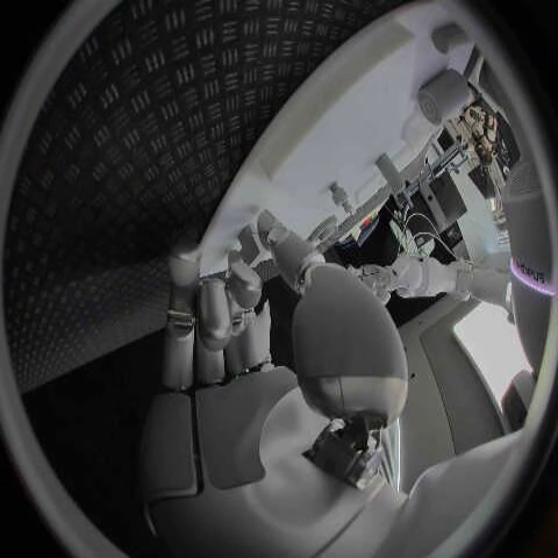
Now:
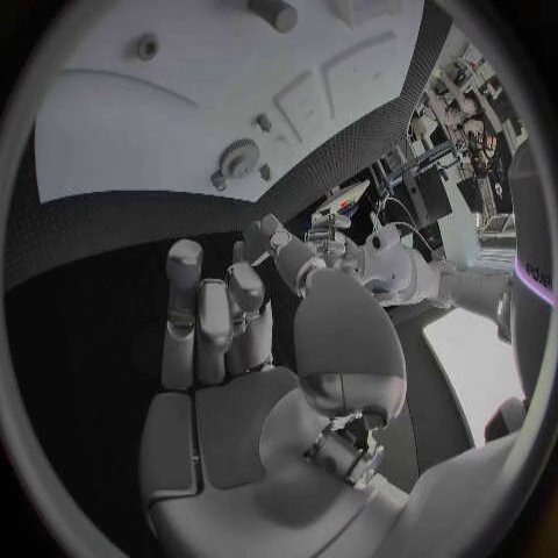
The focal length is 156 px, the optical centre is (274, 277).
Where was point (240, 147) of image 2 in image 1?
[330, 223]
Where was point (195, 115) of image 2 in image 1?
[317, 212]
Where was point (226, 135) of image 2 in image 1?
[323, 217]
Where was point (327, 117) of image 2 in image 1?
[376, 186]
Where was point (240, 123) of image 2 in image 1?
[333, 209]
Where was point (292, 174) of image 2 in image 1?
[343, 222]
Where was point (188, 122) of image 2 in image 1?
[312, 217]
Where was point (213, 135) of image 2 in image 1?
[318, 219]
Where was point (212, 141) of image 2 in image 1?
[315, 223]
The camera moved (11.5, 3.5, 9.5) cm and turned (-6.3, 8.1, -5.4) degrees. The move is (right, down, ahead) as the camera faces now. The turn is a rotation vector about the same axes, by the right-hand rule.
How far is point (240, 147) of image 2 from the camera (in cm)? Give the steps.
Same point in image 1: (330, 223)
Lens distortion: too large to triangulate
Depth ≈ 17.0 cm
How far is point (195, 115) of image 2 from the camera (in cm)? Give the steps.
Same point in image 1: (317, 212)
Lens distortion: too large to triangulate
Depth ≈ 10.8 cm
